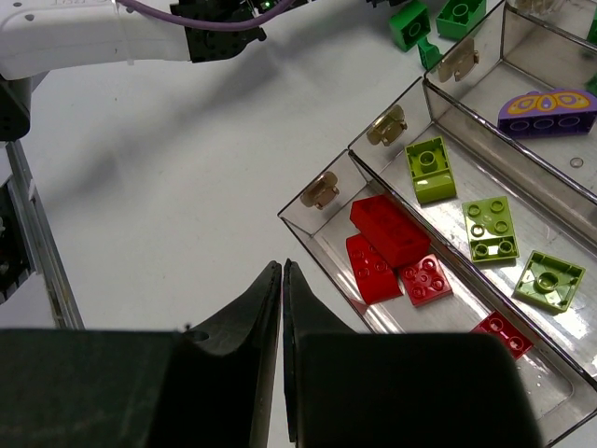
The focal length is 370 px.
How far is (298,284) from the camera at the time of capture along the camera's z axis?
11.7cm

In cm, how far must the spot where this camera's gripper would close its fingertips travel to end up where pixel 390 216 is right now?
16.9

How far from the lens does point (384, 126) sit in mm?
303

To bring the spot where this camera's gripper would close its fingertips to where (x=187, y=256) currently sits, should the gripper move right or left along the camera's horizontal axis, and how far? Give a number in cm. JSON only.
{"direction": "left", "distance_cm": 12.2}

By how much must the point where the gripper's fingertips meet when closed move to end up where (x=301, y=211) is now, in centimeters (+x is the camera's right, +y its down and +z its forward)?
(0.9, -3.2, 17.0)

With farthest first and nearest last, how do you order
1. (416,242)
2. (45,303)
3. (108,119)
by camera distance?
(108,119) → (45,303) → (416,242)

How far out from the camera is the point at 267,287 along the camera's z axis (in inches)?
4.49

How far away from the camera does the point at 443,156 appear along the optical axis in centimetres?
31.2

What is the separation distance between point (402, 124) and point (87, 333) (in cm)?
31.2

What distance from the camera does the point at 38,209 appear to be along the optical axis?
599 mm

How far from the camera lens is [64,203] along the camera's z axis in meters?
0.567

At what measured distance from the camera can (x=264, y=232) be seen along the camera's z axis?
38.5 cm

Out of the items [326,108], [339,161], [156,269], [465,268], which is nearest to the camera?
[465,268]

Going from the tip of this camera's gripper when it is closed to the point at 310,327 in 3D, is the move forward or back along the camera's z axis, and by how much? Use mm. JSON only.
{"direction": "back", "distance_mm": 67}

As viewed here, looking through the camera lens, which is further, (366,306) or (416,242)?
(366,306)

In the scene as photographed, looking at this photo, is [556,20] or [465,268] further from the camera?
[556,20]

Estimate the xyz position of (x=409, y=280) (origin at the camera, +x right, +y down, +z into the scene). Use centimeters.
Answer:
(8.6, 4.0, 28.5)

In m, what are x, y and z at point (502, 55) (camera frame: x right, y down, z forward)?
(0.180, -0.154, 0.320)

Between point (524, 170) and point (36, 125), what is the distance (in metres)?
0.796

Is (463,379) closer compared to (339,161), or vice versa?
(463,379)

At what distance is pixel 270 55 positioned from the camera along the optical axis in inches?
17.99

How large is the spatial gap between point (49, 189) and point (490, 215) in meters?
0.647

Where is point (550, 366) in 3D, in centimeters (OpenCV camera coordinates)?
(17.4, 9.4, 24.9)

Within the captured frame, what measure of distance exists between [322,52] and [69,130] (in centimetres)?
47.0

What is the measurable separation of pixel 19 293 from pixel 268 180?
44.3 centimetres

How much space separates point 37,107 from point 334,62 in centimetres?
62.3

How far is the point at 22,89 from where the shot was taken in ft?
1.255
